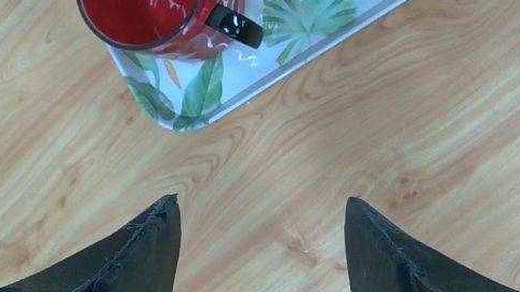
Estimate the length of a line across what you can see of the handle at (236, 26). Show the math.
Physical size ≈ 3.5 cm
Edges: (209, 13), (262, 39)
Size in the image = sqrt((262 - 209)^2 + (39 - 13)^2) = 59 px
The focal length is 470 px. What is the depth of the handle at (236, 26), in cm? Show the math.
Distance from the camera = focal length * physical size / size in the image = 470 * 3.5 / 59 = 27.9 cm
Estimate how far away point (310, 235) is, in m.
0.35
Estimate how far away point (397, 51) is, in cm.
32.6
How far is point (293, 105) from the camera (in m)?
0.35
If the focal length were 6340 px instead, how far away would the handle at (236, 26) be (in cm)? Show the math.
Distance from the camera = focal length * physical size / size in the image = 6340 * 3.5 / 59 = 376.1 cm
